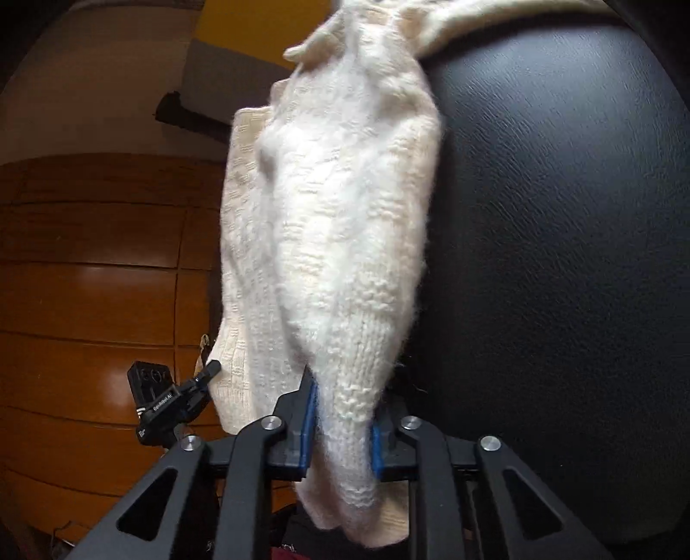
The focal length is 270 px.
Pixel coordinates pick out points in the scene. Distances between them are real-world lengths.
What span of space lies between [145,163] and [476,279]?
1746mm

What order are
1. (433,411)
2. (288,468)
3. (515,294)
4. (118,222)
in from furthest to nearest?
(118,222) > (433,411) > (515,294) > (288,468)

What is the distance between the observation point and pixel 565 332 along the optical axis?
0.217 ft

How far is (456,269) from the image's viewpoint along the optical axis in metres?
0.108

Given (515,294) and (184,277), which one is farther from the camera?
(184,277)

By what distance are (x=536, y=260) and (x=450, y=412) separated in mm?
74

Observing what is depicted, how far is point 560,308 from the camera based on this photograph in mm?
68

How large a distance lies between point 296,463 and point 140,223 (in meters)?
1.496

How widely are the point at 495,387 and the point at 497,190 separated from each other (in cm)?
8.0

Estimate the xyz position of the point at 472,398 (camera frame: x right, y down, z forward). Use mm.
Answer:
(56, 41, 96)

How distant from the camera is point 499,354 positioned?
0.088 metres

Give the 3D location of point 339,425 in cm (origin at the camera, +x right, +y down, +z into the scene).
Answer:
(0.0, 4.5, 8.7)

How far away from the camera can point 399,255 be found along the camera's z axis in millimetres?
92

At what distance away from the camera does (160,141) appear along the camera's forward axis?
3.676 feet

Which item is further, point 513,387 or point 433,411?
point 433,411

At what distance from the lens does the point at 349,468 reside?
0.279 feet

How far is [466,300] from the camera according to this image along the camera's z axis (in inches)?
4.05
